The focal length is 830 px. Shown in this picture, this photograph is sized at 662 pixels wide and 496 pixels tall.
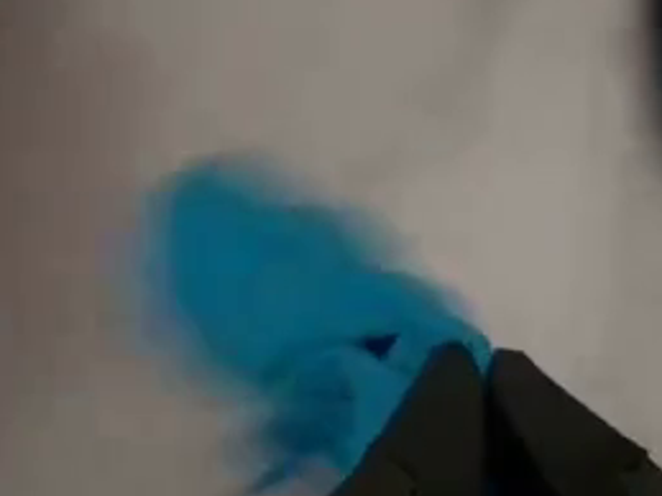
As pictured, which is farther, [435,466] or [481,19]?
[481,19]

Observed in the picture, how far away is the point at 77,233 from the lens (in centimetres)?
43.4

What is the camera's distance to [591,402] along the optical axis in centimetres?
39.8

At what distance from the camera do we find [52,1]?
0.489 meters

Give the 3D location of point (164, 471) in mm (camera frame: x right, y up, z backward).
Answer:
(-74, -102, -387)

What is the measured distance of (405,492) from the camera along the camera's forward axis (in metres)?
0.068

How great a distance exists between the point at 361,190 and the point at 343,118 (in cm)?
4.5

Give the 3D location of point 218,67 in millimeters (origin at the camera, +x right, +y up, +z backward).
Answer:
(-61, 100, -473)

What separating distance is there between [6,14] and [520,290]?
32.3 cm

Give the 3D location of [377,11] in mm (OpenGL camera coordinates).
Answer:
(28, 139, -489)

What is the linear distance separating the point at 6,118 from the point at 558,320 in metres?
0.309

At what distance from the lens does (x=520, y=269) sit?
425 mm

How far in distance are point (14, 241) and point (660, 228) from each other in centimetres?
33.6

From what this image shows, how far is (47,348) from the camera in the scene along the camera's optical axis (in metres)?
0.411

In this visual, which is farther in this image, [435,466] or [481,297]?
[481,297]

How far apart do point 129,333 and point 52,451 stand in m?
0.063

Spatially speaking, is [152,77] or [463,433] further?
[152,77]

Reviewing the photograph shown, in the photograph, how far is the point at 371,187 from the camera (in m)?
0.444

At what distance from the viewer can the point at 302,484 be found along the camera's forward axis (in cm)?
38.4

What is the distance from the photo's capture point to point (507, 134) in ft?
1.501

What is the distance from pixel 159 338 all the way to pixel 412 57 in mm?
211
